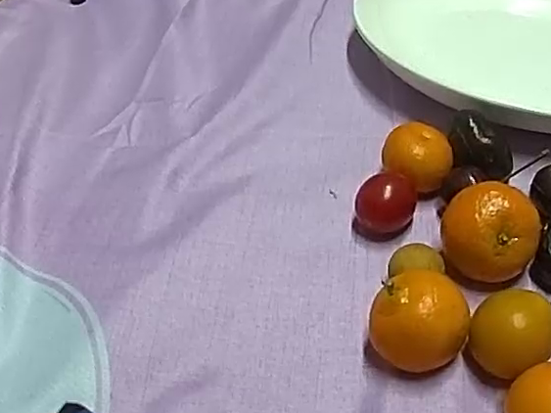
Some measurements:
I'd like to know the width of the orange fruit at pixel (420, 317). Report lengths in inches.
1.5 in
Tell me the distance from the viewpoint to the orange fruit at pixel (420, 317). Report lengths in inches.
8.9 in
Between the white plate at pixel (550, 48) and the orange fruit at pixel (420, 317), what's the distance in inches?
11.5 in
